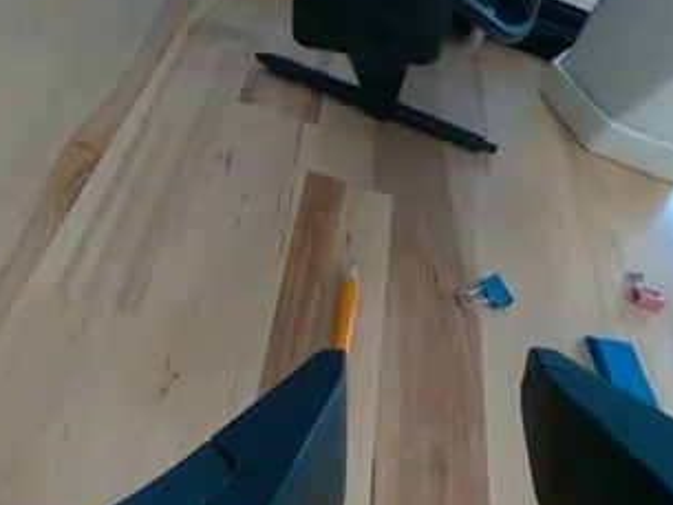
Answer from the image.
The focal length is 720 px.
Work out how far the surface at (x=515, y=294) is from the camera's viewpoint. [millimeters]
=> Around 331 millimetres.
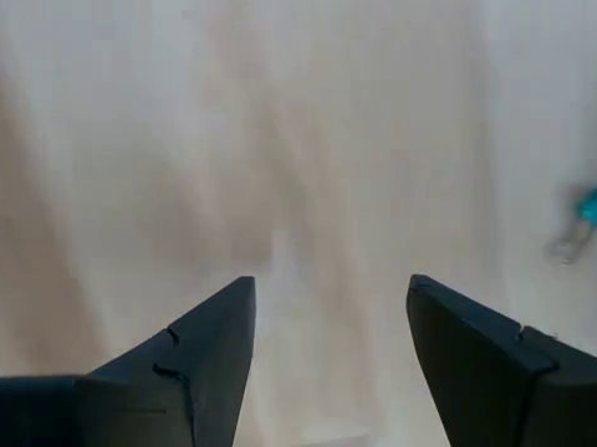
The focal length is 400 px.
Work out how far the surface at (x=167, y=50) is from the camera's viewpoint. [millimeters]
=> Around 111 millimetres.
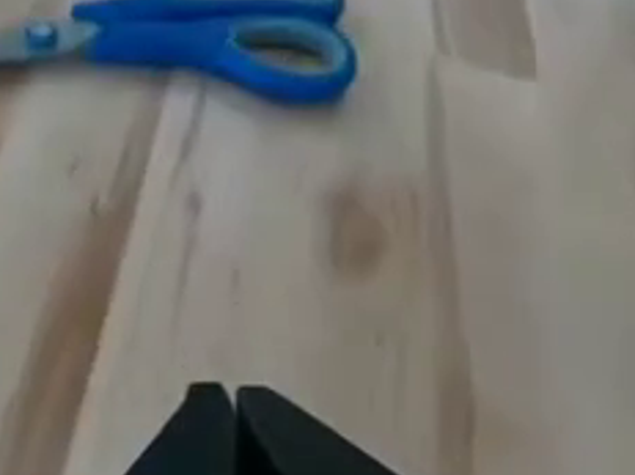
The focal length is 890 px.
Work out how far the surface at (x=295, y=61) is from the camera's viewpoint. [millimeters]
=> Around 318 millimetres.
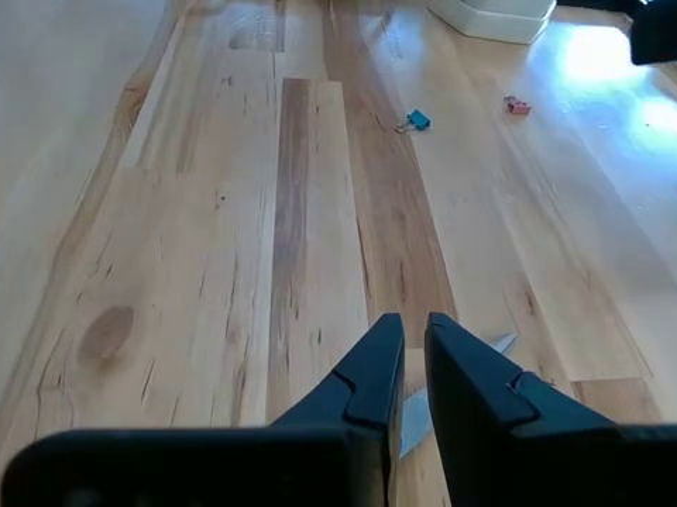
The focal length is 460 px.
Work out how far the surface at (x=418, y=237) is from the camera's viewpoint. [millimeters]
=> Around 248 millimetres.
